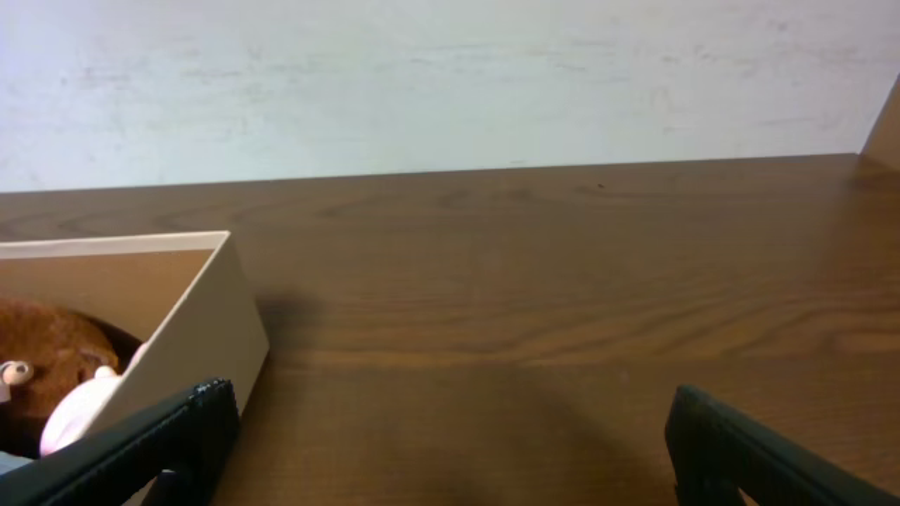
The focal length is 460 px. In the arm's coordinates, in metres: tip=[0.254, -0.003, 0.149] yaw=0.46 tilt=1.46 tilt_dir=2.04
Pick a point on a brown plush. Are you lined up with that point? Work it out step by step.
Brown plush: pixel (51, 338)
Where the gripper would land if it went straight down: below the image
Offset right in the image: about -0.240 m
Offset up in the image: about 0.135 m
Image right, in the arm's axes = (cos(yaw), sin(yaw)) = (cos(0.46), sin(0.46)) = (0.896, 0.444)
Image up, in the arm's axes = (-sin(yaw), cos(yaw)) = (-0.444, 0.896)
Move = offset right * image right + offset up * image up = -0.240 * (0.896, 0.444) + 0.135 * (-0.444, 0.896) = (-0.275, 0.014) m
Target = tip + move = (0.254, -0.003) + (-0.275, 0.014) = (-0.021, 0.011) m
Distance to move = sqrt((-0.275)^2 + 0.014^2) = 0.275 m
Lined up (within 0.02 m)? 0.275 >= 0.02, so no
